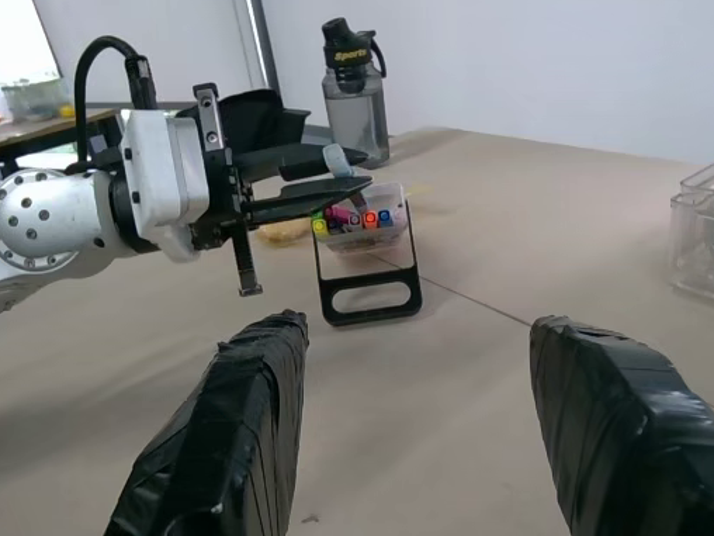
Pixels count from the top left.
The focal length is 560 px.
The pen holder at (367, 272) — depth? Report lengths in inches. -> It's about 17.5 inches away.
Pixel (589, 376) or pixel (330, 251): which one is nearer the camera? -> Pixel (589, 376) is closer to the camera.
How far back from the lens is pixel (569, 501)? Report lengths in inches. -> It's 3.1 inches away.
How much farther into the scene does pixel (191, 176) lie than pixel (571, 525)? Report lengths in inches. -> It's 8.1 inches farther away.
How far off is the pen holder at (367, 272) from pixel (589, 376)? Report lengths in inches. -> Around 14.6 inches, point to point.
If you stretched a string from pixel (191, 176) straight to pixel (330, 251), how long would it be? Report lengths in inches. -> 7.4 inches
